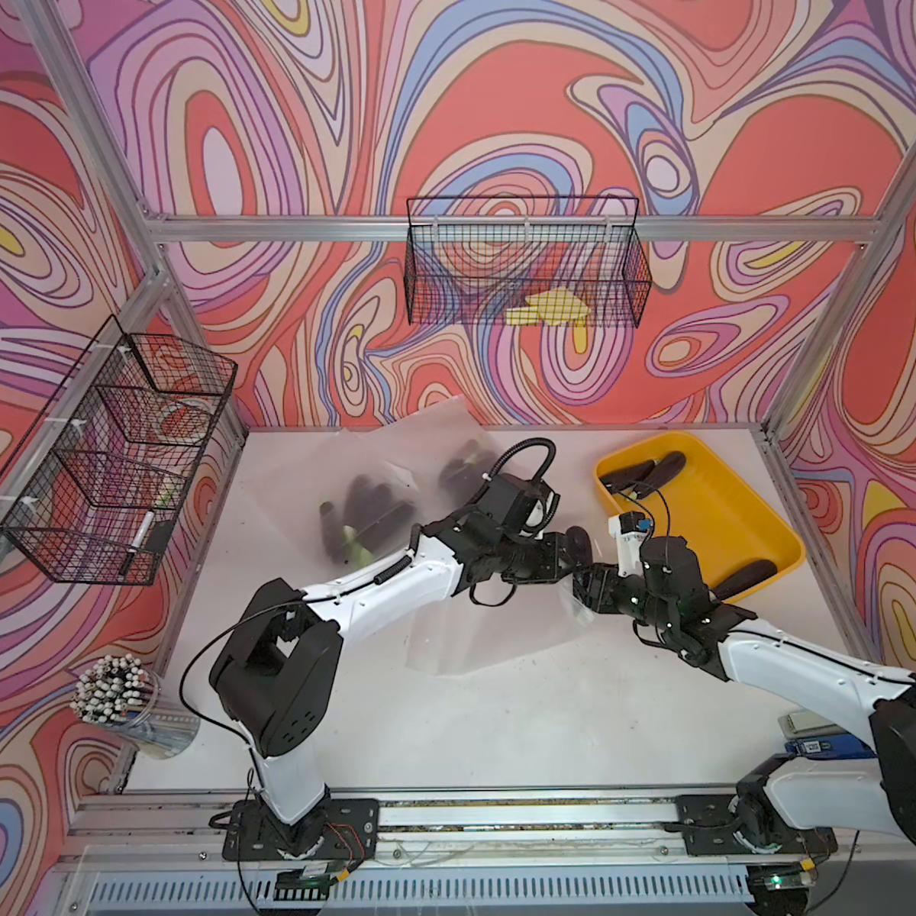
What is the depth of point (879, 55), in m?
0.757
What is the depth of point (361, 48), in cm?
75.6
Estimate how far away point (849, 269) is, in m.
0.974
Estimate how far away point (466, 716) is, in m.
0.850
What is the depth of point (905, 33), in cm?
73.6
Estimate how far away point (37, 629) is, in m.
0.709
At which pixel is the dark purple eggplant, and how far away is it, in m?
(331, 537), 1.019 m
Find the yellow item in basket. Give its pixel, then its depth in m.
(552, 307), 0.927 m
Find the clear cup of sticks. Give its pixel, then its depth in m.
(121, 694), 0.693 m
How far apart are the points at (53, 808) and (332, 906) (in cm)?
38.4
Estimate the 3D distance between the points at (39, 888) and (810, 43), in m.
1.479
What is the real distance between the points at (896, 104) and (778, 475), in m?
0.651
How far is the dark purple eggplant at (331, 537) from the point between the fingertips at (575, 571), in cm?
45.3
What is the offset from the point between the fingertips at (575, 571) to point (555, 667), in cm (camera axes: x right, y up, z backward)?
-2.3, -16.3, -5.6
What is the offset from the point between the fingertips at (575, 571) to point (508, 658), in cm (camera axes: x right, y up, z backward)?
-9.8, -15.0, -6.2
